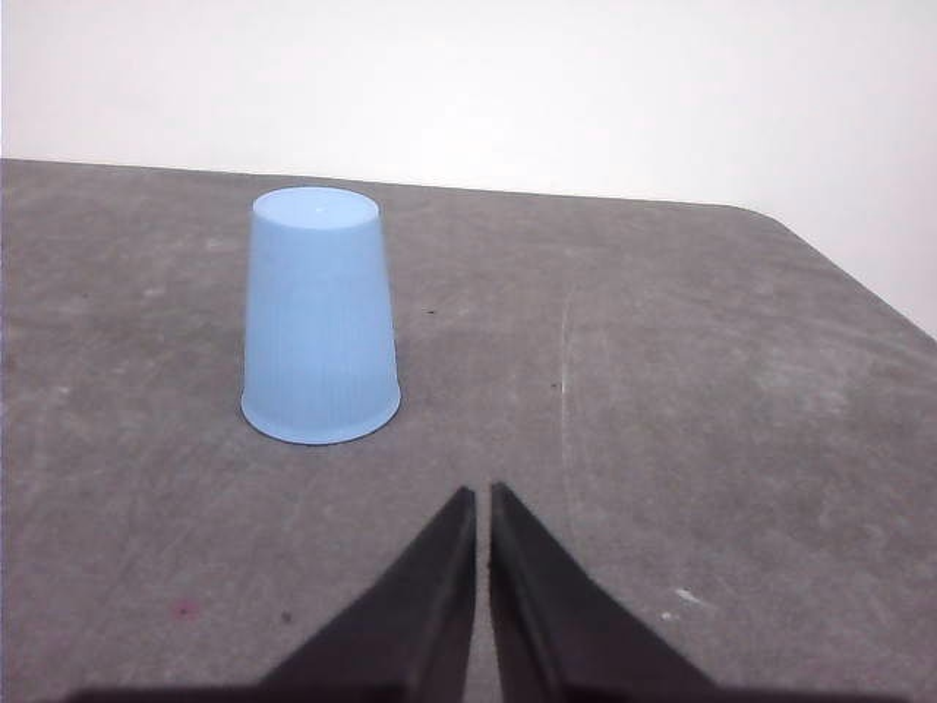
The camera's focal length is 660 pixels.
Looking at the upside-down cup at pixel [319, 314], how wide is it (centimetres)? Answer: 6.8 centimeters
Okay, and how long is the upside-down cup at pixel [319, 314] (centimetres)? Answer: 12.5 centimeters
